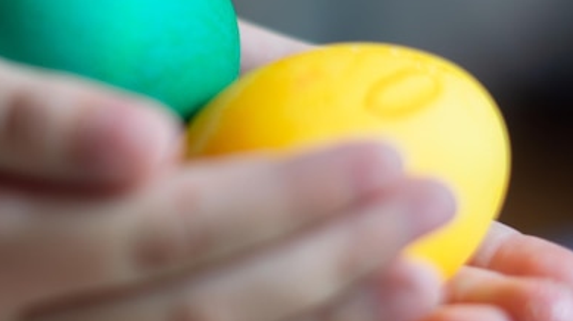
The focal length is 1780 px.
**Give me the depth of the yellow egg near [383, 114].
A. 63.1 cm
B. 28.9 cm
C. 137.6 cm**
B

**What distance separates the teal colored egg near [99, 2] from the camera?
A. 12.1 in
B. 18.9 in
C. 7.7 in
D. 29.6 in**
A

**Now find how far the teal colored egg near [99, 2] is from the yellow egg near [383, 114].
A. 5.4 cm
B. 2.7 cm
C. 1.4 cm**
A

